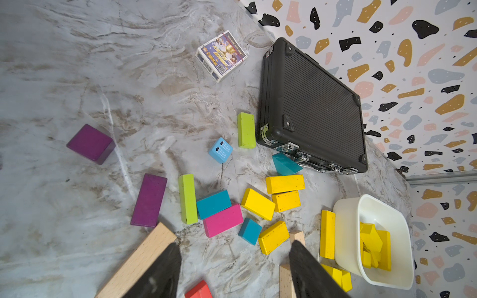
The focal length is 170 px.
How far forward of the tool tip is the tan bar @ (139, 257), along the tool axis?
61 millimetres.
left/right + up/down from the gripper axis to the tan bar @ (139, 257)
Left by 112 millimetres and down by 101 millimetres.
